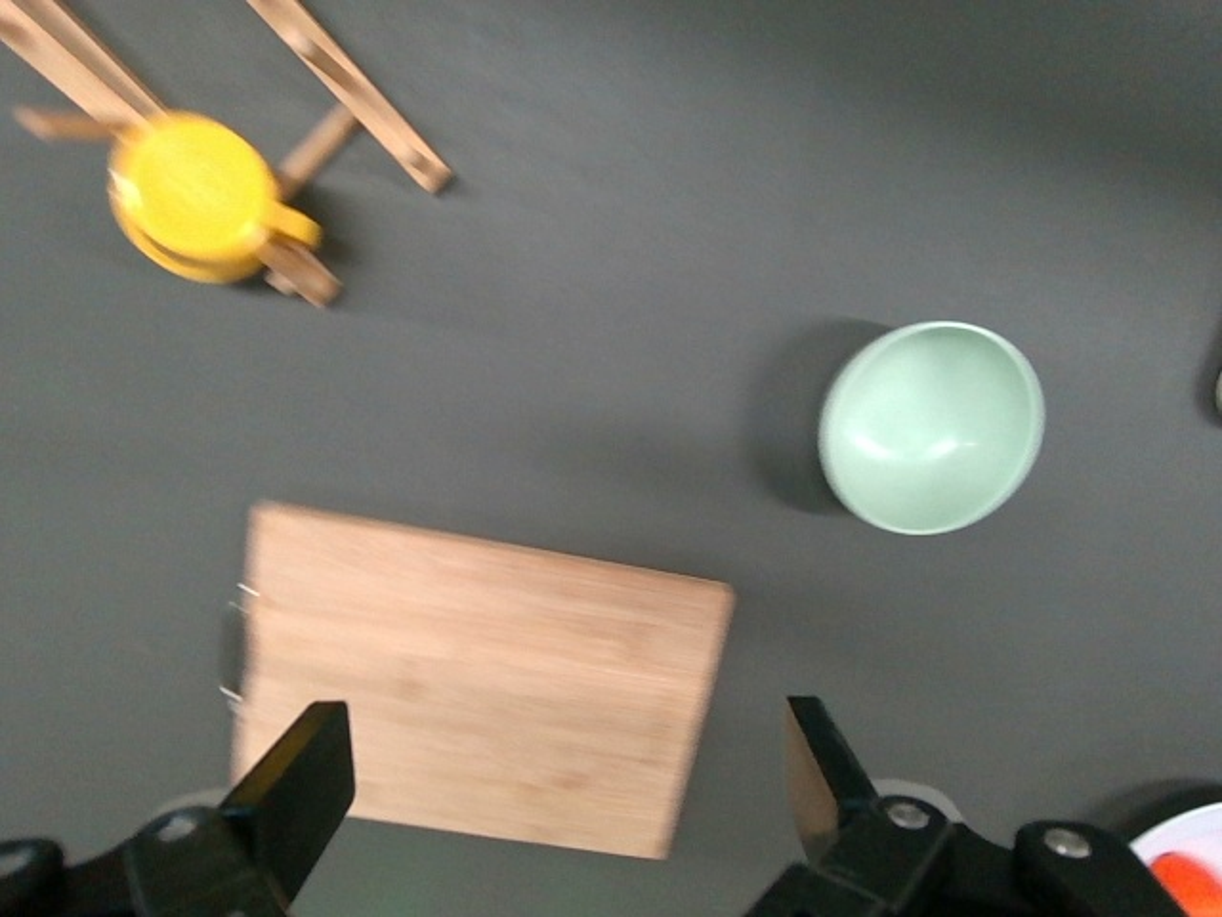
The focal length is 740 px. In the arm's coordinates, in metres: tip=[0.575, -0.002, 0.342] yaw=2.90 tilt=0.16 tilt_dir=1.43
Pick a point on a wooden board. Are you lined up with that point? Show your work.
Wooden board: pixel (527, 686)
Going straight down, the gripper lands at: (592, 432)
Offset right in the image ~ -0.052 m
Offset up in the image ~ -0.186 m
Image right, in the arm's axes = (cos(yaw), sin(yaw)) = (cos(2.90), sin(2.90)) = (-0.971, 0.239)
Image up, in the arm's axes = (-sin(yaw), cos(yaw)) = (-0.239, -0.971)
Move = offset right * image right + offset up * image up = -0.052 * (-0.971, 0.239) + (-0.186) * (-0.239, -0.971) = (0.095, 0.168) m
Goal = tip + move = (0.575, -0.002) + (0.095, 0.168) = (0.670, 0.166) m
Distance to move = sqrt(0.095**2 + 0.168**2) = 0.193 m
Lined up (within 0.02 m)? 0.193 >= 0.02, so no
